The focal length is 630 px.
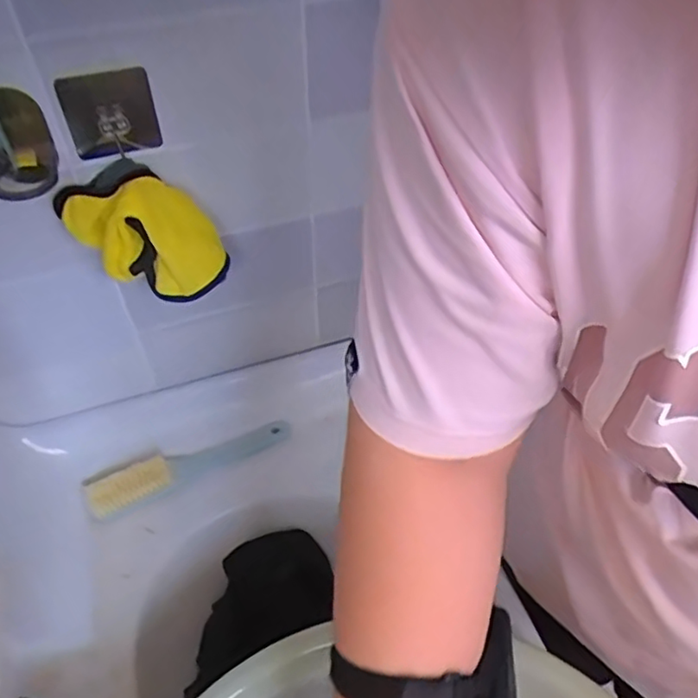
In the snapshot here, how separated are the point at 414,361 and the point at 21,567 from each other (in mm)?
614

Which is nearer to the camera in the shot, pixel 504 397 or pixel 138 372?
pixel 504 397

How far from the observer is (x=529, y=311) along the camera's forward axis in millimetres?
275

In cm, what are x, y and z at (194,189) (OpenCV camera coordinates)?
(-14.4, -14.9, 58.7)

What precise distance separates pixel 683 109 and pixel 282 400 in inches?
26.02

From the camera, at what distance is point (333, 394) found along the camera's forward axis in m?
0.823

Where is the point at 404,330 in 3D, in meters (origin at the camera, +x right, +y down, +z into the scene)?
(0.028, -0.009, 0.315)

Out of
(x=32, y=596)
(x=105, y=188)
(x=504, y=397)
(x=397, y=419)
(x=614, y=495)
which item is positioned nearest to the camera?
(x=504, y=397)

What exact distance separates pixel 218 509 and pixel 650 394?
1.891 ft

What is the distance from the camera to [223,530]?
0.732 m

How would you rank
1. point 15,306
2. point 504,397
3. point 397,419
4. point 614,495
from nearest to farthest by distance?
point 504,397 → point 397,419 → point 614,495 → point 15,306

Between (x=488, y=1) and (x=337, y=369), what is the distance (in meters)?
0.634

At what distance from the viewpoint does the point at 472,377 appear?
0.305 m

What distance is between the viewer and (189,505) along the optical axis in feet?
2.390

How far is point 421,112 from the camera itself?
0.240 metres

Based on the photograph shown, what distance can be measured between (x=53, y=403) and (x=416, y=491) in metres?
0.552

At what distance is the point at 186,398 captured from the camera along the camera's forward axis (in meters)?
0.801

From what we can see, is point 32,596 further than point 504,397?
Yes

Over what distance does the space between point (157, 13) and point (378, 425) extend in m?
0.297

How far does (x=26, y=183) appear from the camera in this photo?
21.14 inches

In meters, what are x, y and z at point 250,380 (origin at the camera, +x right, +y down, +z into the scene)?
(-0.127, 0.041, 0.817)

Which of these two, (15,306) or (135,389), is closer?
(15,306)

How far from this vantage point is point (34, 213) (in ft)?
1.786
